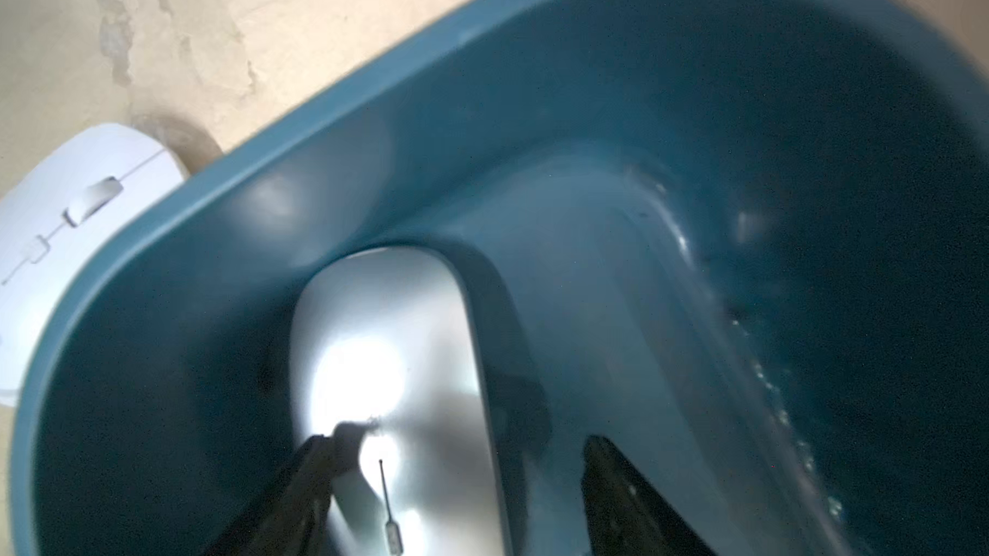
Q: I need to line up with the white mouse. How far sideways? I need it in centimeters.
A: left: 11.0 cm
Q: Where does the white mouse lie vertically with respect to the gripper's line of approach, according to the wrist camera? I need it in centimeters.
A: up: 5.7 cm
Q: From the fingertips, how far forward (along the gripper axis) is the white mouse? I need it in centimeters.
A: approx. 5.0 cm
